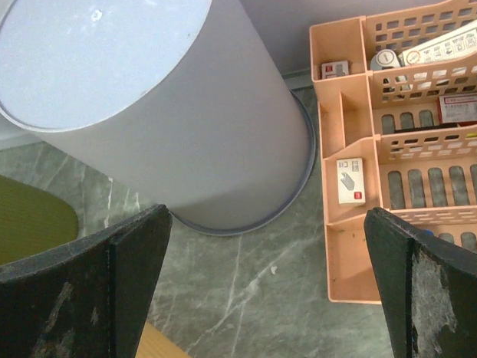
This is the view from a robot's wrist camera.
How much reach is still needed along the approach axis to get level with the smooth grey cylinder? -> 10.4 centimetres ahead.
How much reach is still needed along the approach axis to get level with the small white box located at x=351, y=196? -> 14.3 centimetres ahead.
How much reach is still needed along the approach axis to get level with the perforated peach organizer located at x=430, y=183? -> 16.9 centimetres ahead.
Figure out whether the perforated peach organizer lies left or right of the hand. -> Easy: right.
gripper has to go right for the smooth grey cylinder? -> no
